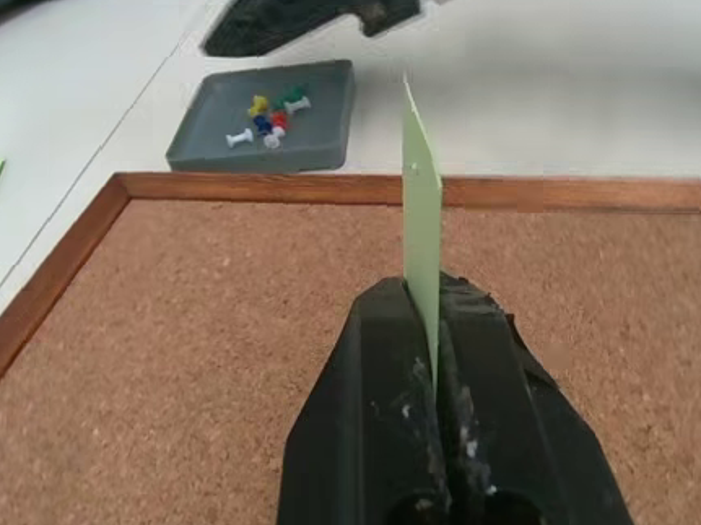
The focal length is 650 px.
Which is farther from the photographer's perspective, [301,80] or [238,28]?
[301,80]

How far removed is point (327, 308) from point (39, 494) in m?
0.105

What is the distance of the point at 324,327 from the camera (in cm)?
22.2

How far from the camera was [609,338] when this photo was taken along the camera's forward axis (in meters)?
0.197

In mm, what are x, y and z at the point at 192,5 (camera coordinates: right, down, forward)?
(-127, -207, 513)

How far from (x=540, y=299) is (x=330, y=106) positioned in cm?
17.2

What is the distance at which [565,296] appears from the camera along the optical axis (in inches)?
8.37

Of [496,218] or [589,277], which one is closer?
[589,277]

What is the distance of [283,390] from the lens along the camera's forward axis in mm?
205

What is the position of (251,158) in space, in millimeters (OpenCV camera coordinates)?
(-48, -51, 314)

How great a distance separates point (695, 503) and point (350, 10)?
23.3cm

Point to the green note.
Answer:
(418, 184)

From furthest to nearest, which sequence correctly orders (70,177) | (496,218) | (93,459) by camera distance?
(70,177)
(496,218)
(93,459)

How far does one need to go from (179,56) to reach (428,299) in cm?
41.0

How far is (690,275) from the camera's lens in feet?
0.690

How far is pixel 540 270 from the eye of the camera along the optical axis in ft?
0.731

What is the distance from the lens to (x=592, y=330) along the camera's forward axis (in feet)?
0.659

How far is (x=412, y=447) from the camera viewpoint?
6.1 cm
